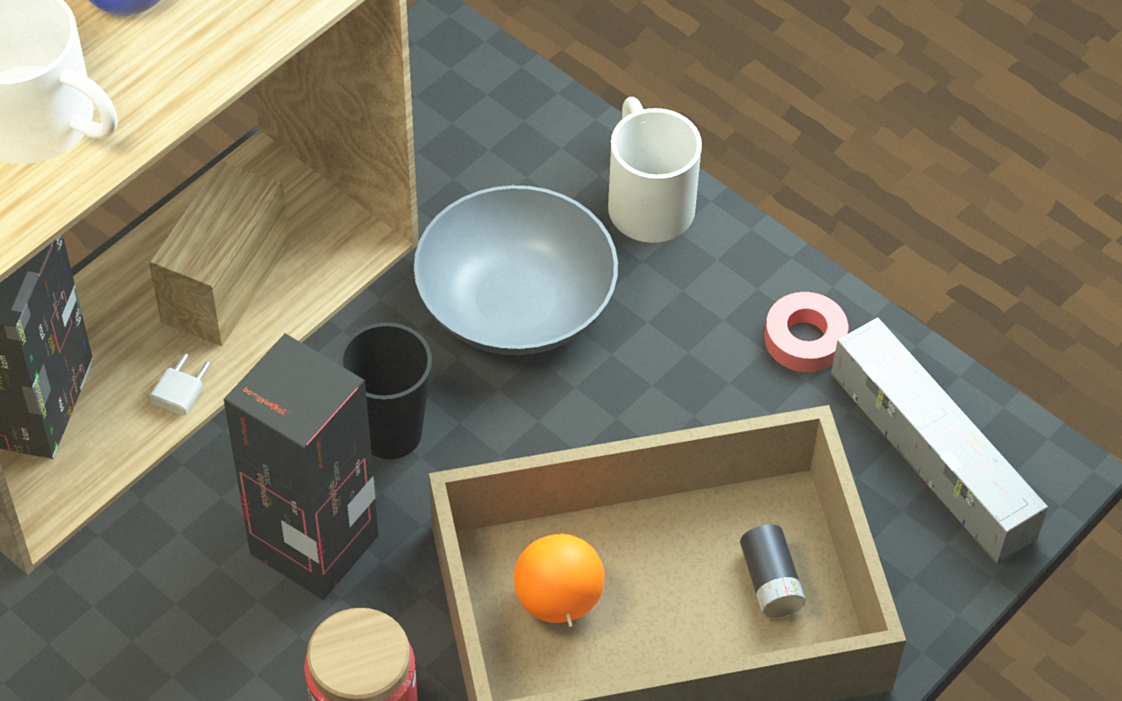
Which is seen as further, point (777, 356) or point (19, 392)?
point (777, 356)

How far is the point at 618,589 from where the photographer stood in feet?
6.013

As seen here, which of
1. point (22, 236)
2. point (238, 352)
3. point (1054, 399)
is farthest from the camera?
point (1054, 399)

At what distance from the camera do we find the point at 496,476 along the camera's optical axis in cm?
180.6

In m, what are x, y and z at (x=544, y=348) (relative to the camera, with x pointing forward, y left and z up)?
(1.910, 0.012, 0.002)

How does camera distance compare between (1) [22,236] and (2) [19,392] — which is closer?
(1) [22,236]

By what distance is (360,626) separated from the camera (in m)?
1.706

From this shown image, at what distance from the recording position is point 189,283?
1.893 meters

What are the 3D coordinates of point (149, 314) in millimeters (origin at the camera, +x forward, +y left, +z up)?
(1965, 324, 29)

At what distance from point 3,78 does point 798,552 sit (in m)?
0.668

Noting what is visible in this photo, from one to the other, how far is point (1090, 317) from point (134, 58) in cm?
145.9

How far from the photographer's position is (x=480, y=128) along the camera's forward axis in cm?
208.7

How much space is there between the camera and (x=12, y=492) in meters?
1.869

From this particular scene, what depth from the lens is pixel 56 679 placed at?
1.787 meters

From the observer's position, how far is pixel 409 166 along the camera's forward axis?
1.928 metres

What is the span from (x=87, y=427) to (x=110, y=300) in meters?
0.120

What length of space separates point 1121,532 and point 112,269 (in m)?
1.208

